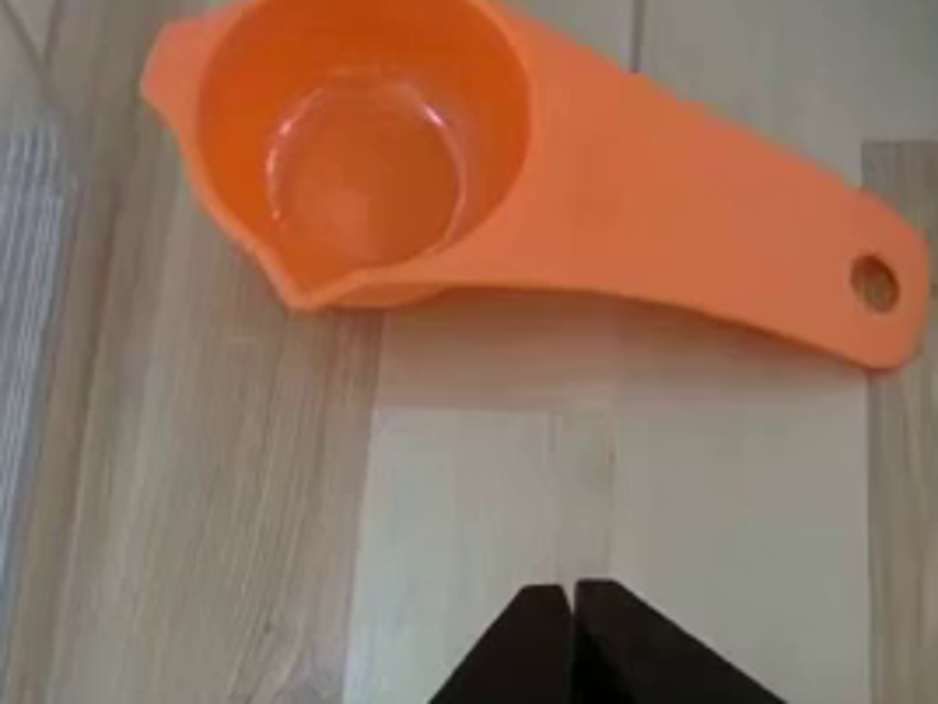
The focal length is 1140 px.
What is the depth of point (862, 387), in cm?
19.6
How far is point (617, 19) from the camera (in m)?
0.220
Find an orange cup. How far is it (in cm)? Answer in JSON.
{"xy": [425, 148], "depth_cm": 21.1}
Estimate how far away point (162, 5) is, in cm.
23.2
